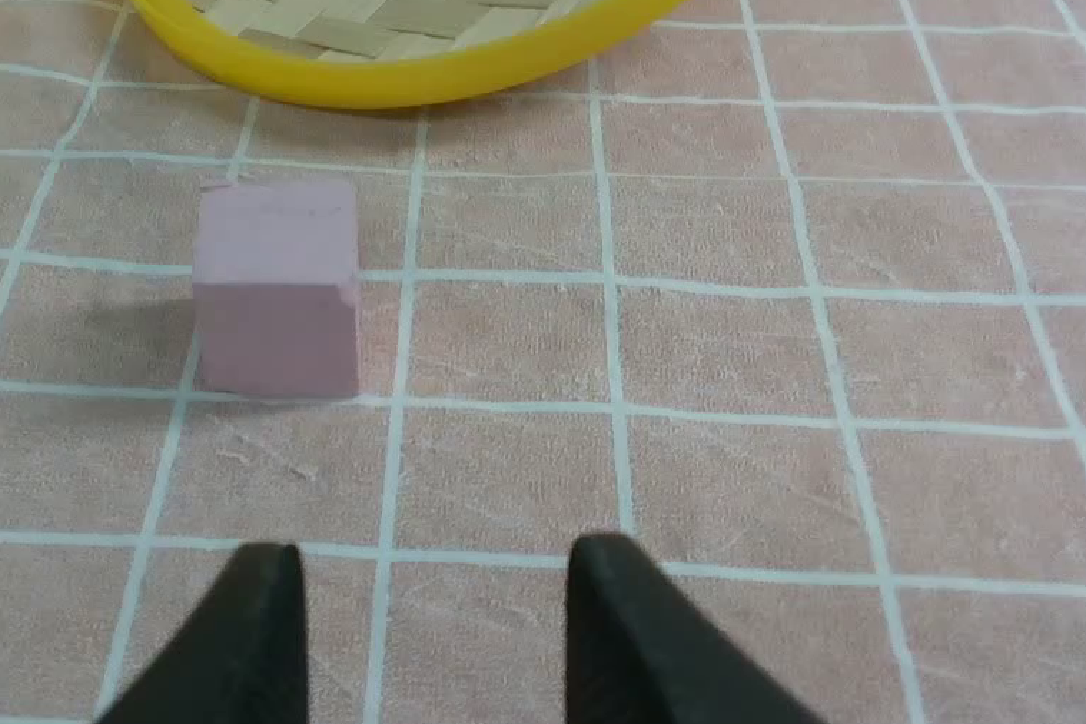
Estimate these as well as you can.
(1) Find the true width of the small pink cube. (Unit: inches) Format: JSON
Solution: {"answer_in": 1.3}
